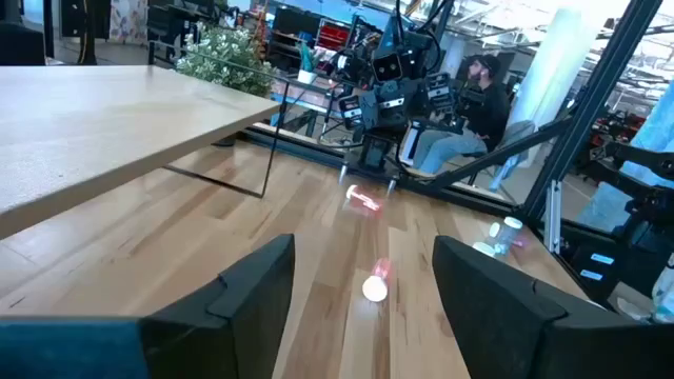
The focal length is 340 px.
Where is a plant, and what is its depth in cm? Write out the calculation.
Position in the image: (228, 45)
Edge pixels: (186, 44), (273, 69)
Apparent size = √((273 - 186)² + (69 - 44)²) = 91 px
Actual size ≈ 15.5 cm
Depth = focal length · actual size / apparent size = 340 · 15.5 / 91 = 57.9 cm
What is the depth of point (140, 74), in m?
0.402
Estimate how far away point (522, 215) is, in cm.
73.3
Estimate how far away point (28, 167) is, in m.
0.158
